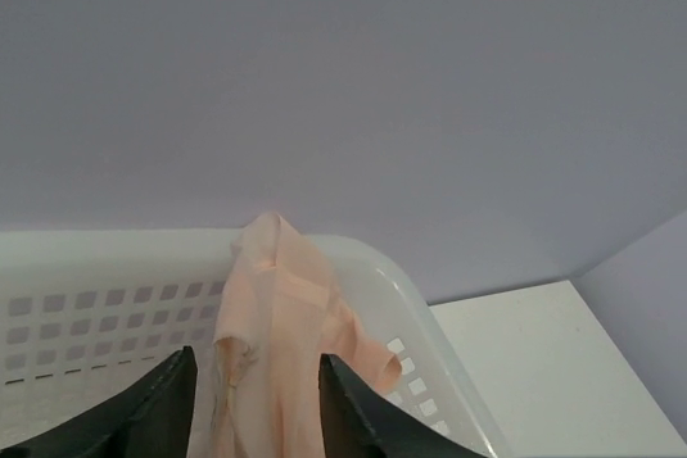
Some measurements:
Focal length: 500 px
Along the line the hand is pointing, how far ahead of the fingertips does the white basket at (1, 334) lie?
0.011 m
How far is the white basket laterally from where the fingertips are?
A. right by 0.081 m B. left by 0.081 m
B
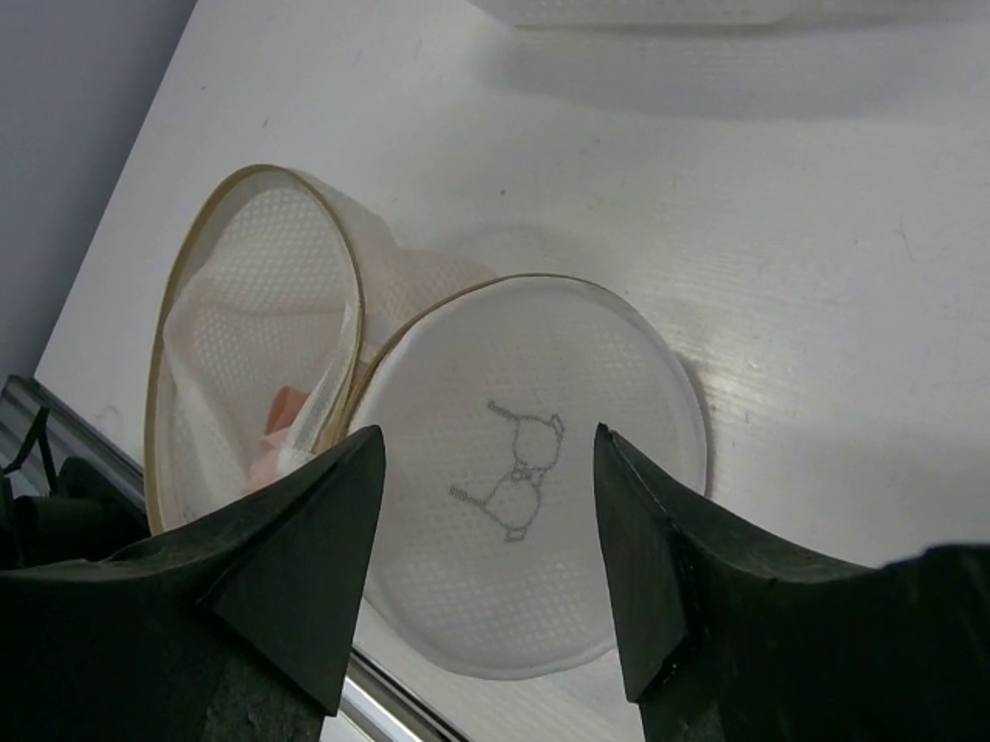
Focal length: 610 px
Along the line the hand is pointing, how far ahead of the fingertips does the laundry bag at (307, 331) lie?
A. 0.992 m B. 0.503 m C. 0.129 m D. 0.254 m
C
How far is the laundry bag at (307, 331) laterally from where the fingertips are?
A. right by 0.097 m B. left by 0.097 m
B
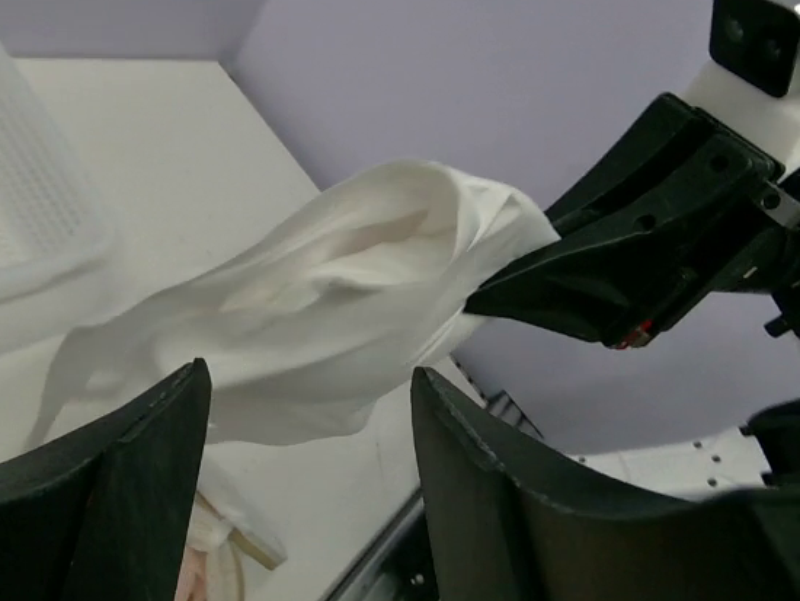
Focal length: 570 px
Along the line the hand is pointing, how far ahead of the fingertips does the white cloth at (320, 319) lie?
A. 0.070 m B. 0.110 m C. 0.044 m
C
How far is the white cloth laterally from where the fingertips are?
Right by 0.001 m
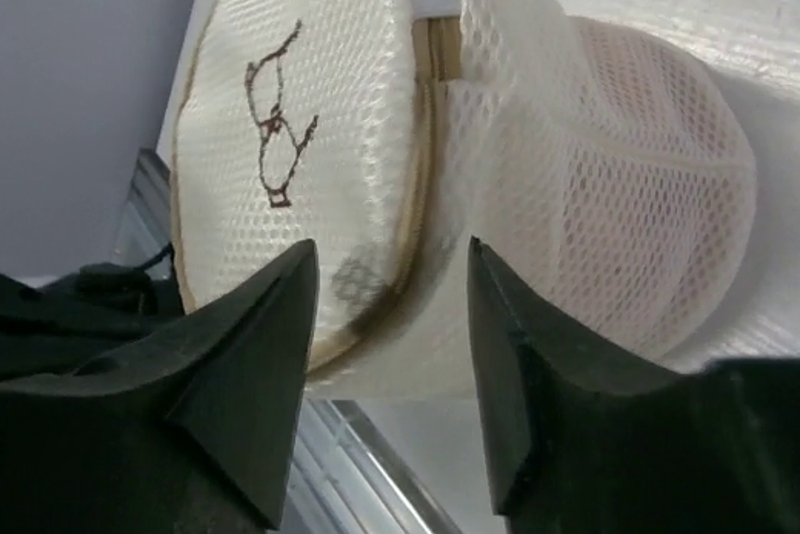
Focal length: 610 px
Along the line the hand is pointing, how far ahead of the fingertips does the laundry bag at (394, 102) lie?
A. 0.024 m B. 0.011 m
A
How far is the laundry bag laterally from where the fingertips are?
Right by 0.001 m
